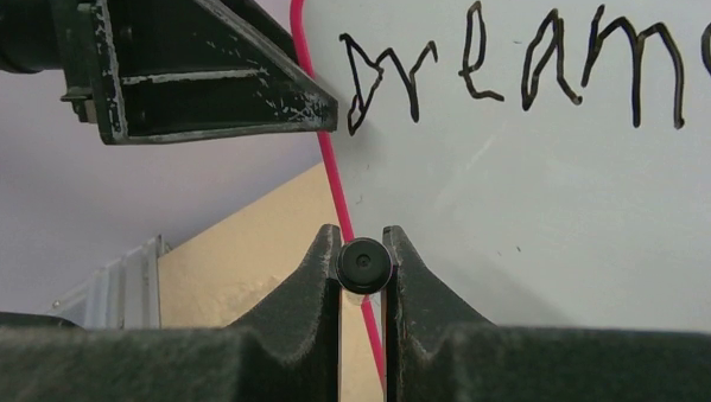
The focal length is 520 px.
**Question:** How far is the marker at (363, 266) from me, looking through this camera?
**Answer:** around 10.8 cm

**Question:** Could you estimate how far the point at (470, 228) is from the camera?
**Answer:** around 22.2 cm

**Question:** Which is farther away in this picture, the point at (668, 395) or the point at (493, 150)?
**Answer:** the point at (493, 150)

